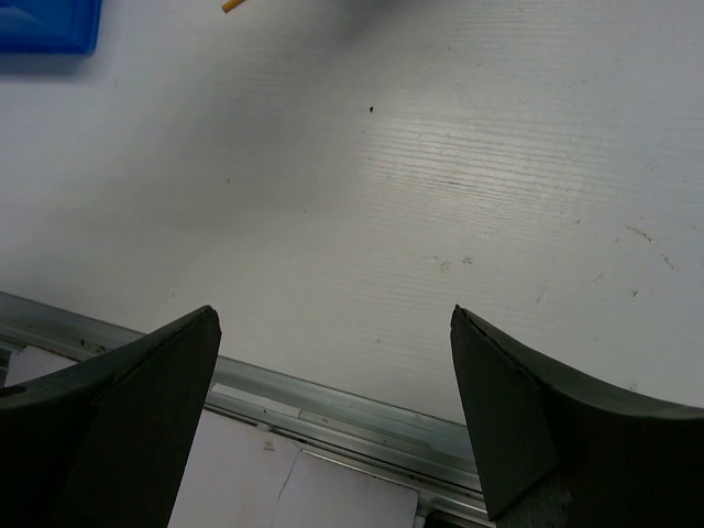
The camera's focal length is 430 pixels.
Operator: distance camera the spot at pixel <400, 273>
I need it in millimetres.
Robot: Roughly 294 mm.
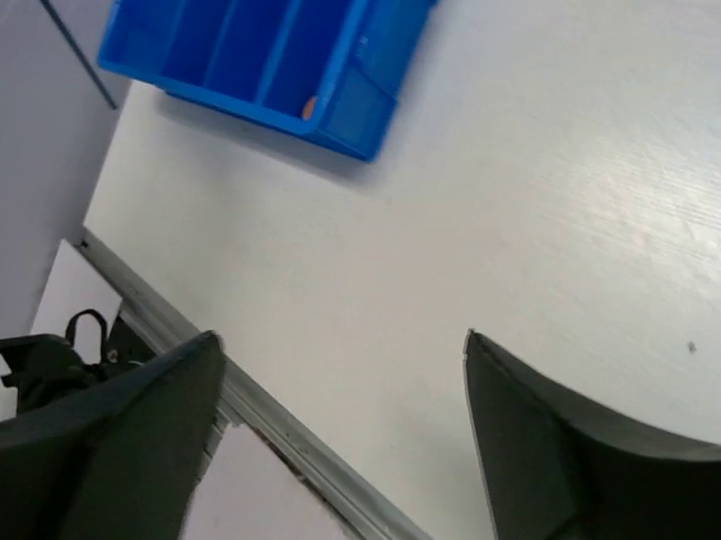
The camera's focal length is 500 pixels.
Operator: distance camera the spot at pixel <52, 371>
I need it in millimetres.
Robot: Roughly 428 mm.
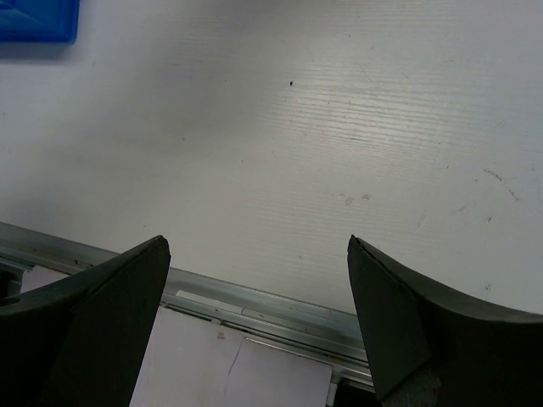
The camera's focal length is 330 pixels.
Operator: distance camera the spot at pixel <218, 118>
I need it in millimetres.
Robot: Roughly 329 mm.
